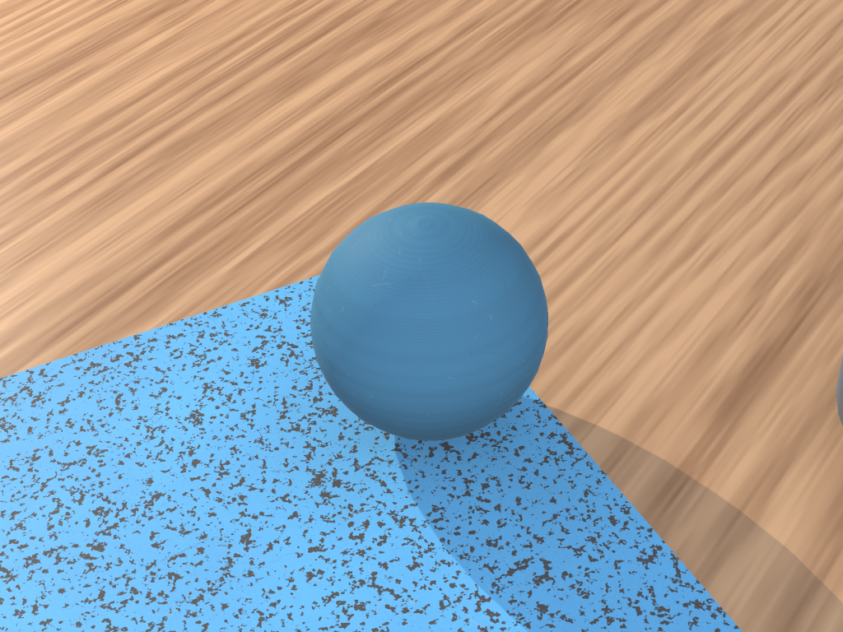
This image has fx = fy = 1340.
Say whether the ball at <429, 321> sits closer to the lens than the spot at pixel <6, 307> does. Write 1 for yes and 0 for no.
1

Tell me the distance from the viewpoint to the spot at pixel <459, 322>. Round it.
29 centimetres

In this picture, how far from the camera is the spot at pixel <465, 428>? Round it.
31 centimetres

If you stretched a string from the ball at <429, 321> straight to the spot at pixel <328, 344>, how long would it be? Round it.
3 centimetres

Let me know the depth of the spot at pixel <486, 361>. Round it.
30 centimetres

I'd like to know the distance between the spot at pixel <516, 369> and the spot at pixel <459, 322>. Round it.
2 centimetres

